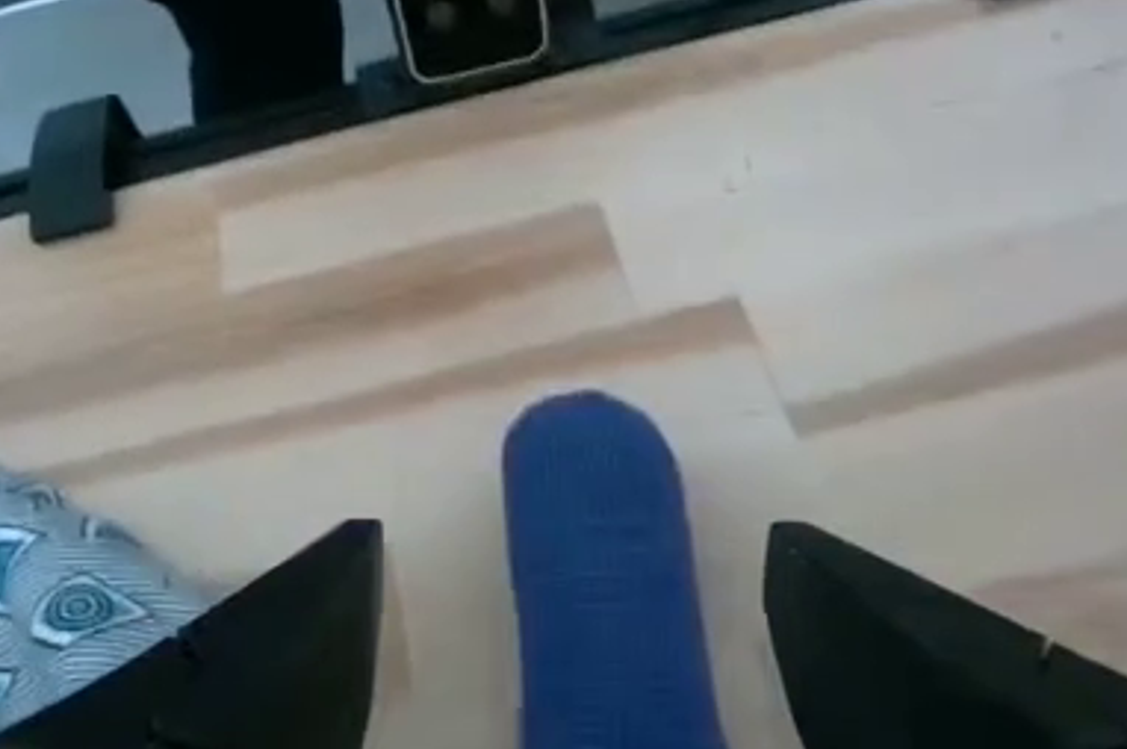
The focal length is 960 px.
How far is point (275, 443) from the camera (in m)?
0.251
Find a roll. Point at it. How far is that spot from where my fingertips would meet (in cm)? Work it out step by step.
Where the fingertips would meet: at (576, 556), depth ≈ 10.9 cm
Roll: at (618, 656), depth ≈ 17.4 cm
Forward = object depth - fingertip depth = 17.4 - 10.9 = 6.5 cm
Right of the fingertips ≈ 1.4 cm
Down from the fingertips ≈ 2.9 cm
Straight-line distance = √(forward² + right² + down²) = √(6.5² + 1.4² + 2.9²) = 7.3 cm
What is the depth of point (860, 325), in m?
0.246
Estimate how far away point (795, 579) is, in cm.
9.7
